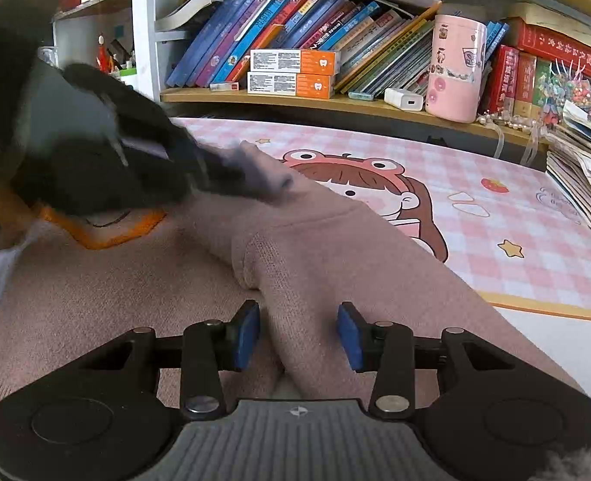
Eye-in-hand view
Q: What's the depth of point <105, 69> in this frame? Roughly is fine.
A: Point <105, 69> sits 561 millimeters from the camera.
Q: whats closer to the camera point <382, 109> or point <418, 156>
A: Between point <382, 109> and point <418, 156>, the lens is nearest to point <418, 156>.
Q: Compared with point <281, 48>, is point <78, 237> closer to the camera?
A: yes
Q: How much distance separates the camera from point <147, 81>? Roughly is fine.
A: Measured from the camera, point <147, 81> is 521 millimeters away.
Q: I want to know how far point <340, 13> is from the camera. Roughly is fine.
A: The estimated depth of point <340, 13> from the camera is 441 millimeters.
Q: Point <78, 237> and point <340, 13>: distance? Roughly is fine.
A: Between point <78, 237> and point <340, 13>, the distance is 505 millimeters.
